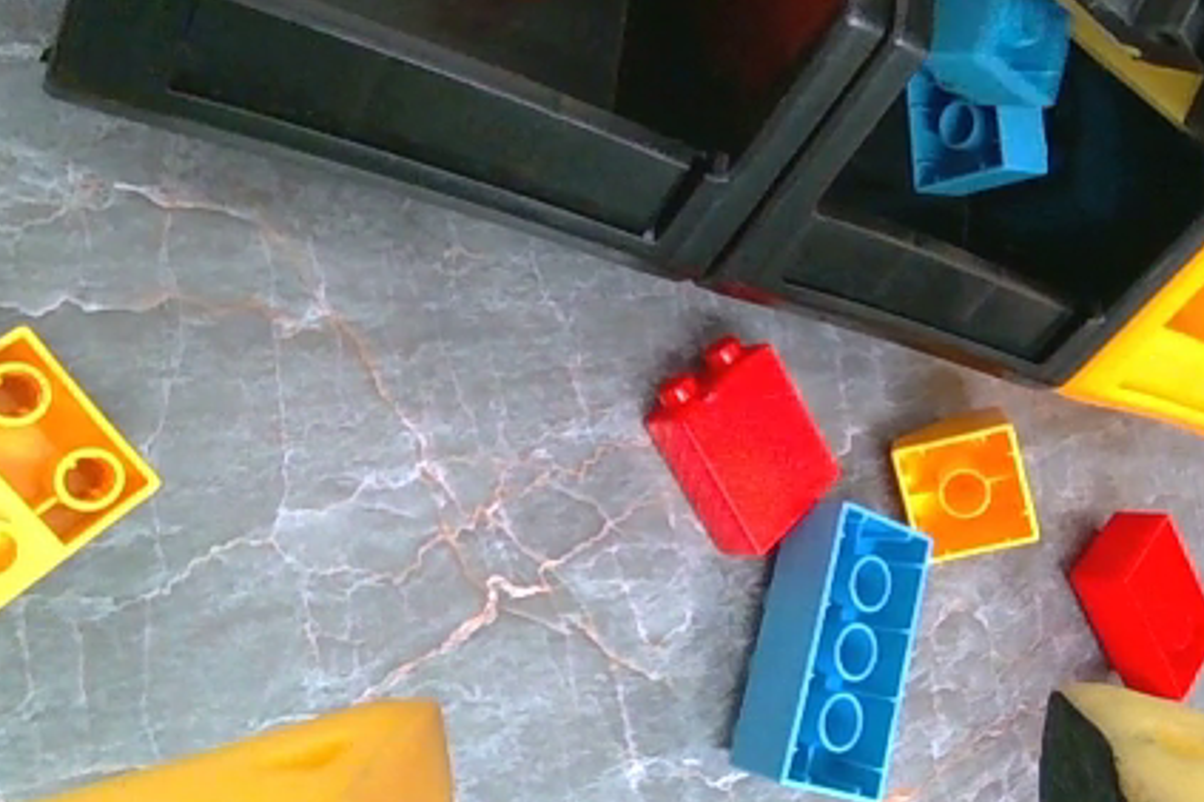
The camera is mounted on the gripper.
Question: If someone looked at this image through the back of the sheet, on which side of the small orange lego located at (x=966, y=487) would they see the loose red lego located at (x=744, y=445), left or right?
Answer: right

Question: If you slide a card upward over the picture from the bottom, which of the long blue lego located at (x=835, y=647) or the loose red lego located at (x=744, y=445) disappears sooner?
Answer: the long blue lego

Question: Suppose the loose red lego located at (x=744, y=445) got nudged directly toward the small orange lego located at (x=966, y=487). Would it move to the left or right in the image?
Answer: right

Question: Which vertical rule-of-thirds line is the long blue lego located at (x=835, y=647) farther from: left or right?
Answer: left

